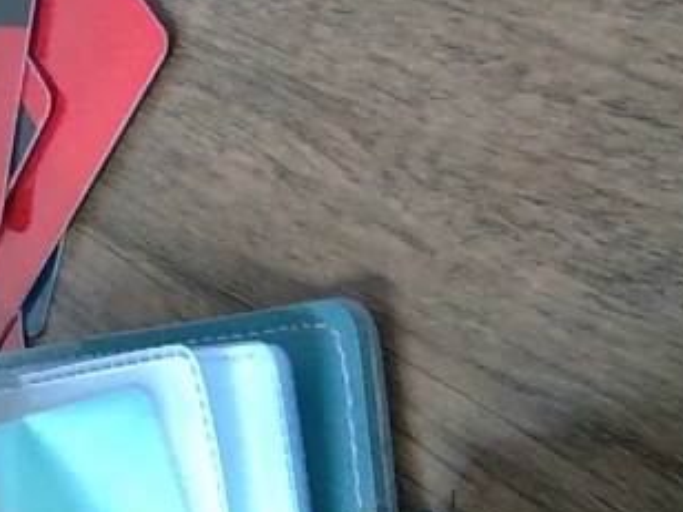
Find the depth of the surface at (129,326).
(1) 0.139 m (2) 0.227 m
1

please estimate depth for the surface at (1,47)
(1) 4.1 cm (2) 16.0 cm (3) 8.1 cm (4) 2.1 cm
2

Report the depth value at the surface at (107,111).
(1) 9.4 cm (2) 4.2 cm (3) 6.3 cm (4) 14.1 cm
4

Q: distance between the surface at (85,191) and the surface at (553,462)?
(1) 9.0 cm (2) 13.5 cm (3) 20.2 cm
1

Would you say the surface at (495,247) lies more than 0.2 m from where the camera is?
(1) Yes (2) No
2

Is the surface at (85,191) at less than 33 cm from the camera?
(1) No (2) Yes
2

